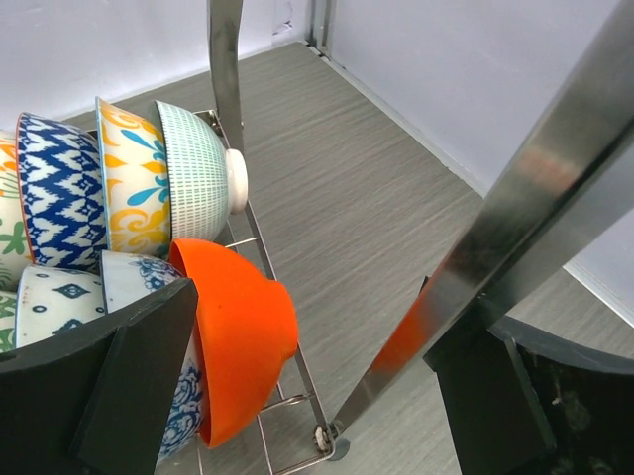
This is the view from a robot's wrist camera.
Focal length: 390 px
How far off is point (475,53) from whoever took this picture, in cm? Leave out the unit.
40.8
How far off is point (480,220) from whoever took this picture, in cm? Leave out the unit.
7.3
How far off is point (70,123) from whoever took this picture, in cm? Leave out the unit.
41.9
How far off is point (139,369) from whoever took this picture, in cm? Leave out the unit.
10.3
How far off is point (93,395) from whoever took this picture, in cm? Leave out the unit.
8.3
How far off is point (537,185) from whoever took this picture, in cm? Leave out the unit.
6.1
